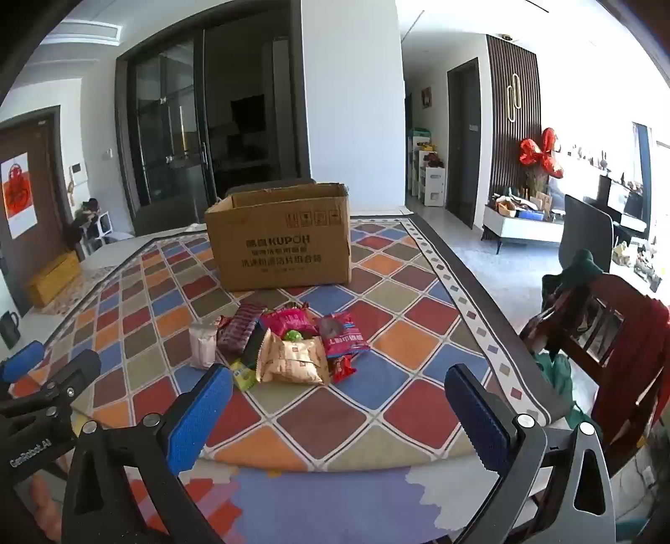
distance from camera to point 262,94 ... 55 inches
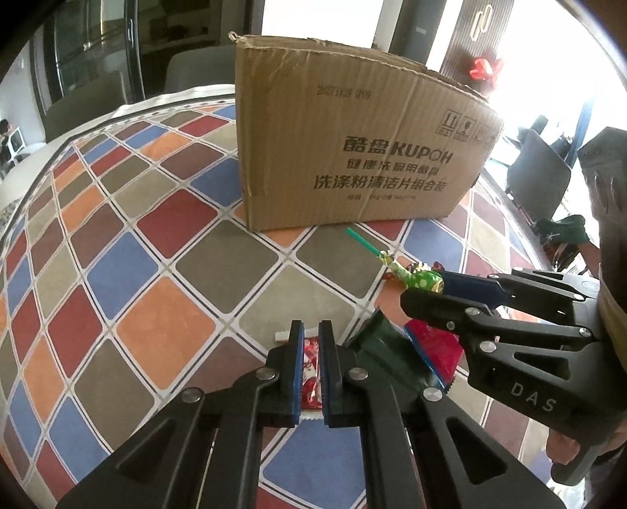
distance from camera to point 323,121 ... 5 inches
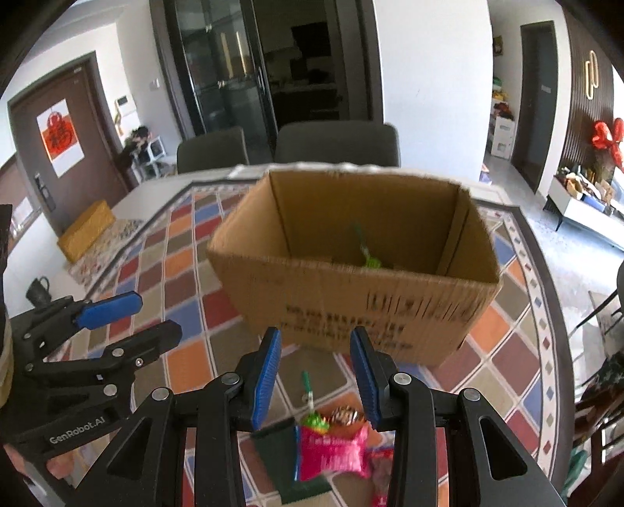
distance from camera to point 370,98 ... 41 inches
